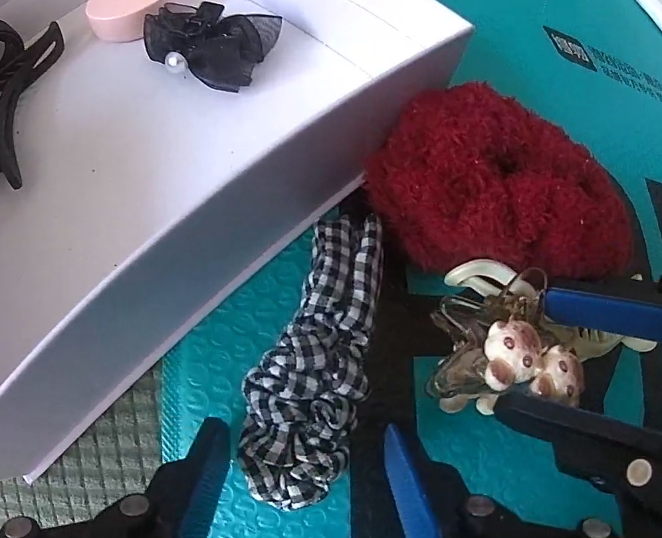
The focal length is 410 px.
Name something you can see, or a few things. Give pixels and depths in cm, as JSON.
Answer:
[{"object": "black-and-white gingham scrunchie", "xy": [314, 380], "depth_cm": 13.8}]

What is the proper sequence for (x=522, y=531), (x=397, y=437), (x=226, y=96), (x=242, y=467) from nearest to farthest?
(x=522, y=531) → (x=397, y=437) → (x=242, y=467) → (x=226, y=96)

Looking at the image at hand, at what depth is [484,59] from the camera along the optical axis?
0.24 meters

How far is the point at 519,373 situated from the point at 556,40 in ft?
1.02

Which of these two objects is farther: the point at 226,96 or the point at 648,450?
the point at 226,96

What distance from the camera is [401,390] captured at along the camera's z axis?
159mm

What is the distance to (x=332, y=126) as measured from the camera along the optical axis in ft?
0.40

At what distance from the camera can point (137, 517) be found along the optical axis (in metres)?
0.07

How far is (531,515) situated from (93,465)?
0.20 metres

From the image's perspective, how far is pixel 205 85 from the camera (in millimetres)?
193

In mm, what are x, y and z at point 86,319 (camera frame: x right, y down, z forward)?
(-61, 11, 89)

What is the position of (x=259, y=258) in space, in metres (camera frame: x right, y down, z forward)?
(-0.028, -0.004, 0.161)

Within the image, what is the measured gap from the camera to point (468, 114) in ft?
0.49

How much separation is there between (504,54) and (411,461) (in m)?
0.28

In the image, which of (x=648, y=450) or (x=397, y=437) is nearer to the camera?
(x=648, y=450)

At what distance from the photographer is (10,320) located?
5.62 inches

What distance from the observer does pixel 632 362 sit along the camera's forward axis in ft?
0.59

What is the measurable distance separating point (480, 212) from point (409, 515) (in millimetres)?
103
